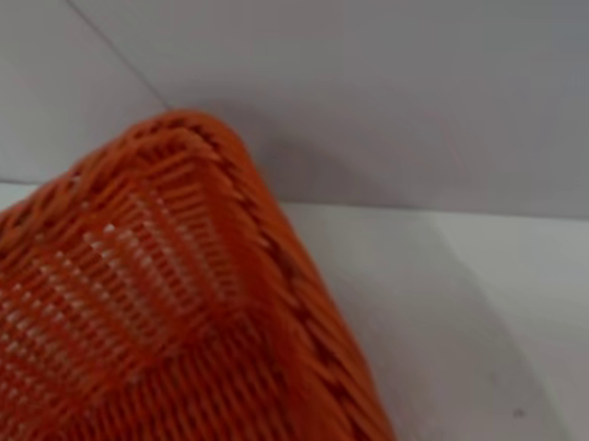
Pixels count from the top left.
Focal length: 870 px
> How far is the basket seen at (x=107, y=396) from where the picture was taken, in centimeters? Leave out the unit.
40.5
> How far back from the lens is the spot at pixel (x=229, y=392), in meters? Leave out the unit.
0.372
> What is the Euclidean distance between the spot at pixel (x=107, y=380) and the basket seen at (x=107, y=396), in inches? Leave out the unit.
0.3
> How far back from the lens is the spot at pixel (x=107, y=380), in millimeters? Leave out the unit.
405
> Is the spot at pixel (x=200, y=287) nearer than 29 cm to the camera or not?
no
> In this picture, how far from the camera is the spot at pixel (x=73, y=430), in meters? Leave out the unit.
0.403
